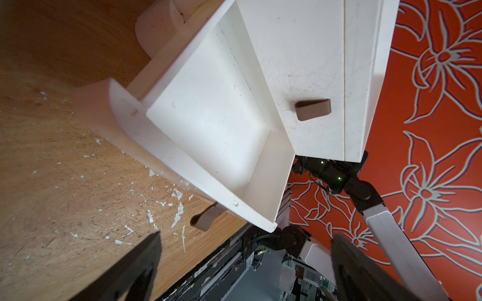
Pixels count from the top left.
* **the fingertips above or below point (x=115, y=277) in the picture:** above
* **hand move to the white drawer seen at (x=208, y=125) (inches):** left 1.7, then up 0.5, then forward 5.5
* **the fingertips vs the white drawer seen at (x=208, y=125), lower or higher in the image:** lower
